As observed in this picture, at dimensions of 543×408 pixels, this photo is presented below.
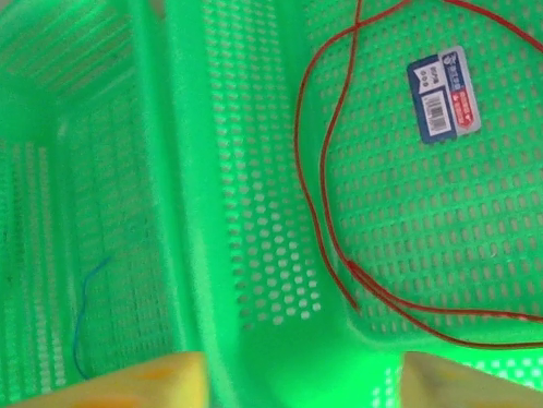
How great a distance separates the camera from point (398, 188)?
26.4cm

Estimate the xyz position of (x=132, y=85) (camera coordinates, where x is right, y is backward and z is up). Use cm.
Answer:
(-12.9, -41.2, 11.0)

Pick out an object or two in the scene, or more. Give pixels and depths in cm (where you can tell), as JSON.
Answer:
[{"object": "blue-and-white label", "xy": [443, 94], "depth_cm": 25.5}, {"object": "red cable", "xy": [321, 177]}]

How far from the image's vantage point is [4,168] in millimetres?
424

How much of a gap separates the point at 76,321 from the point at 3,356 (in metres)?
0.063

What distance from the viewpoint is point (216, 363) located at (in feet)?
0.680

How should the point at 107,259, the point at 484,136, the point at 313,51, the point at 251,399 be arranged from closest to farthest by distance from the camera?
the point at 251,399
the point at 484,136
the point at 313,51
the point at 107,259

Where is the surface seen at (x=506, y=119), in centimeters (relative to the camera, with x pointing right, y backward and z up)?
(13.3, -23.5, 4.8)

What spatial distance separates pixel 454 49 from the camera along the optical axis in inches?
10.01

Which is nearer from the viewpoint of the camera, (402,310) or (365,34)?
(402,310)

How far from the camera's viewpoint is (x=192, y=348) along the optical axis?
0.218m

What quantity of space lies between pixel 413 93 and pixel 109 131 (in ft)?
0.958

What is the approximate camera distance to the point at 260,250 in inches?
9.62

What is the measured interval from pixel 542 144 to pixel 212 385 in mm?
217

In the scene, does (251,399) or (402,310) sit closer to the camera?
(251,399)

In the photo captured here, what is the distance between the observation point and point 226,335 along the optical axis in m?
0.211

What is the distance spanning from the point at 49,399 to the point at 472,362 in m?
0.224

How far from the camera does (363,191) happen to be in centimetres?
27.6
